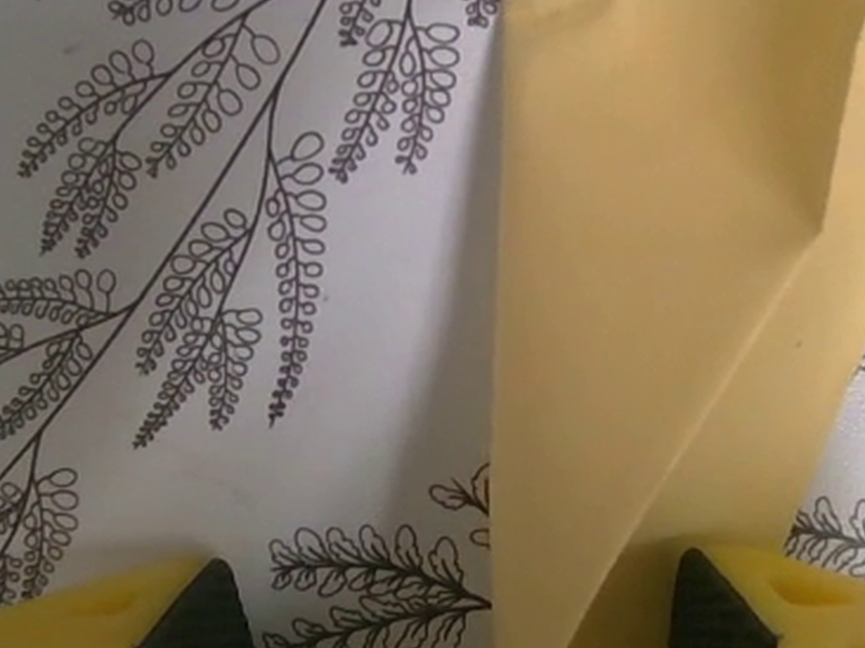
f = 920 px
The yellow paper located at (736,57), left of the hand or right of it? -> right
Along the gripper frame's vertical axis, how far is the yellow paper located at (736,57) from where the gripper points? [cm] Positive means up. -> +5.0
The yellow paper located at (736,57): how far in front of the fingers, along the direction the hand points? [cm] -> 1.8
